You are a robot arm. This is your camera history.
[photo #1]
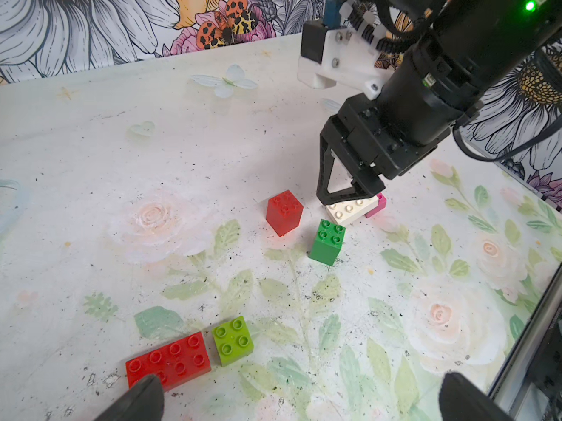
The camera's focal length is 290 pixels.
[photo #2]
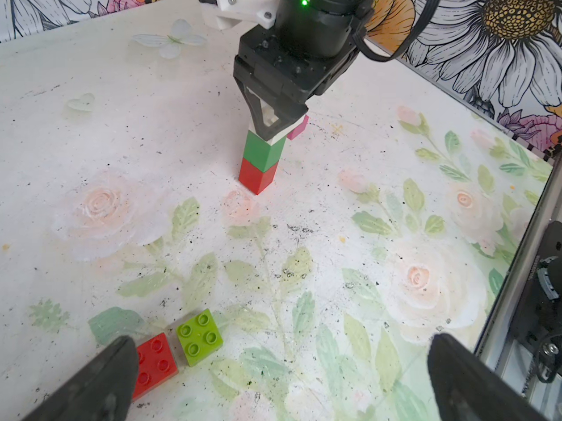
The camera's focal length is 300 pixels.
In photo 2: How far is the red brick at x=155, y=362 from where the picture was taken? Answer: around 247 mm
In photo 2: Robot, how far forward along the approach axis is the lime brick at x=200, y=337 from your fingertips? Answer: around 116 mm
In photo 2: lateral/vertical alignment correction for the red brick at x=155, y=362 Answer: 108 mm left, then 146 mm down
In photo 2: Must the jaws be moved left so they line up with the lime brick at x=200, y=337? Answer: yes
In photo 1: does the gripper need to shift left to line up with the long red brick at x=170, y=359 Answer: yes
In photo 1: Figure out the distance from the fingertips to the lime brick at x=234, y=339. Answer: around 187 mm
